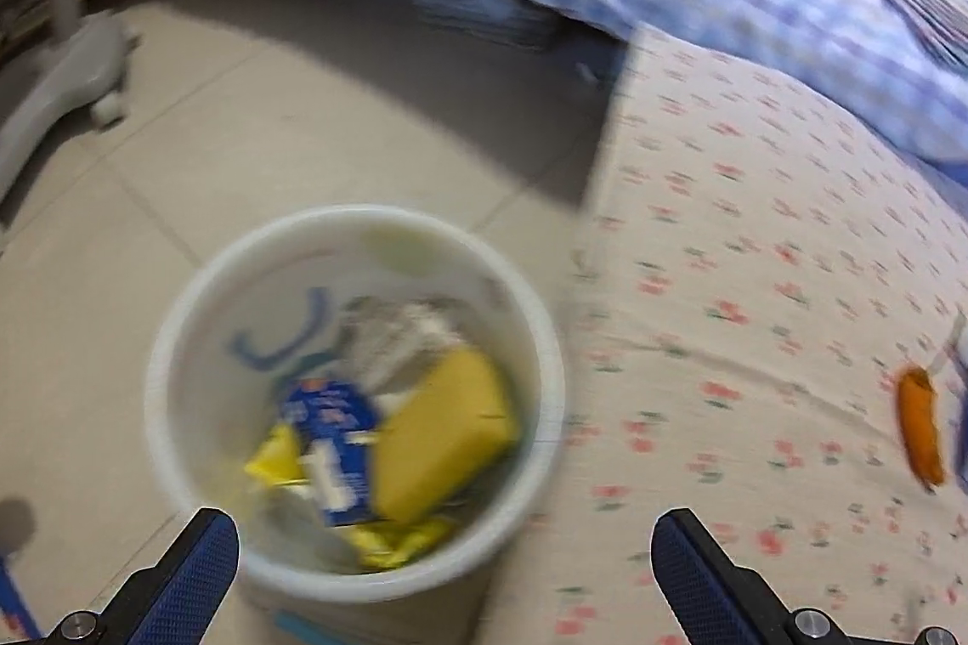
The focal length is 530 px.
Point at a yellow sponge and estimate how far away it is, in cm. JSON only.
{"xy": [456, 425], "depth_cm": 24.4}
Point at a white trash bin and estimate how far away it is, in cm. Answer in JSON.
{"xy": [258, 318], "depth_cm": 28.2}
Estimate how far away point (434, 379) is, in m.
0.269
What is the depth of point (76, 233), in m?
0.614
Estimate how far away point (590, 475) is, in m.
0.199
